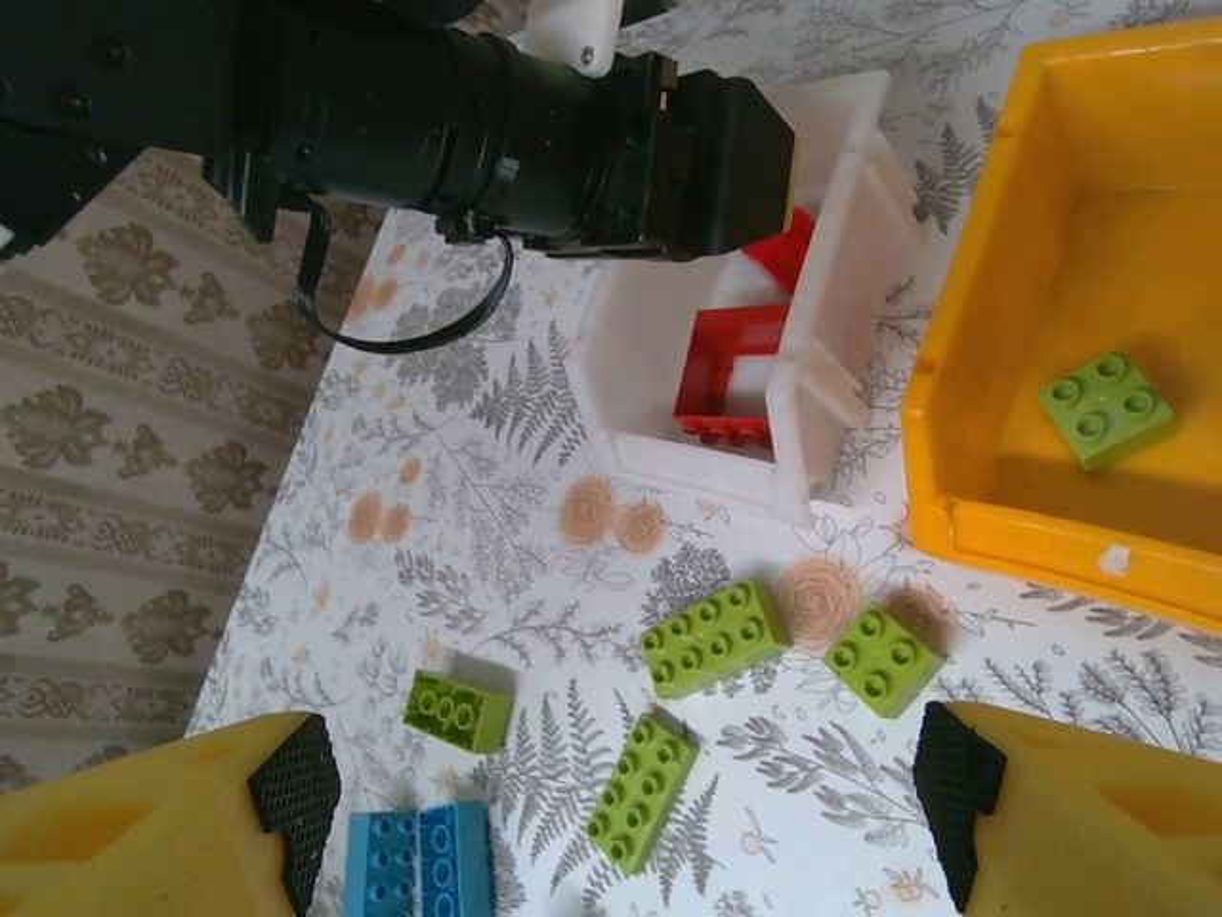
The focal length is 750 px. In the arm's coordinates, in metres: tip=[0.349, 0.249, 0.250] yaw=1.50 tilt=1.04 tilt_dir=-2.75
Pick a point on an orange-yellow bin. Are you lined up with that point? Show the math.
Orange-yellow bin: at (1089, 256)
Spot straight below the gripper: (1020, 779)
Error right in the picture: about 0.072 m
Error up in the picture: about 0.192 m
Picture right, in the arm's axes = (cos(yaw), sin(yaw)) = (cos(1.50), sin(1.50)) = (0.071, 0.997)
Picture up, in the arm's axes = (-sin(yaw), cos(yaw)) = (-0.997, 0.071)
Move = error right * picture right + error up * picture up = 0.072 * (0.071, 0.997) + 0.192 * (-0.997, 0.071) = (-0.186, 0.085) m
Target = tip + move = (0.349, 0.249) + (-0.186, 0.085) = (0.163, 0.334) m
Distance to move = sqrt((-0.186)^2 + 0.085^2) = 0.205 m
Lined up (within 0.02 m)? 0.205 >= 0.02, so no
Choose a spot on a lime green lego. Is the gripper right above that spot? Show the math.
Lime green lego: at (1104, 409)
Spot straight below the gripper: (1020, 779)
Error right in the picture: about 0.059 m
Error up in the picture: about 0.117 m
Picture right, in the arm's axes = (cos(yaw), sin(yaw)) = (cos(1.50), sin(1.50)) = (0.071, 0.997)
Picture up, in the arm's axes = (-sin(yaw), cos(yaw)) = (-0.997, 0.071)
Move = error right * picture right + error up * picture up = 0.059 * (0.071, 0.997) + 0.117 * (-0.997, 0.071) = (-0.112, 0.067) m
Target = tip + move = (0.349, 0.249) + (-0.112, 0.067) = (0.237, 0.316) m
Distance to move = sqrt((-0.112)^2 + 0.067^2) = 0.131 m
Lined up (within 0.02 m)? 0.131 >= 0.02, so no
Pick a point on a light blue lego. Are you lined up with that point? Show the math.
Light blue lego: at (455, 854)
Spot straight below the gripper: (1020, 779)
Error right in the picture: about -0.274 m
Error up in the picture: about -0.026 m
Picture right, in the arm's axes = (cos(yaw), sin(yaw)) = (cos(1.50), sin(1.50)) = (0.071, 0.997)
Picture up, in the arm's axes = (-sin(yaw), cos(yaw)) = (-0.997, 0.071)
Move = error right * picture right + error up * picture up = -0.274 * (0.071, 0.997) + (-0.026) * (-0.997, 0.071) = (0.006, -0.275) m
Target = tip + move = (0.349, 0.249) + (0.006, -0.275) = (0.355, -0.026) m
Distance to move = sqrt(0.006^2 + (-0.275)^2) = 0.275 m
Lined up (within 0.02 m)? 0.275 >= 0.02, so no
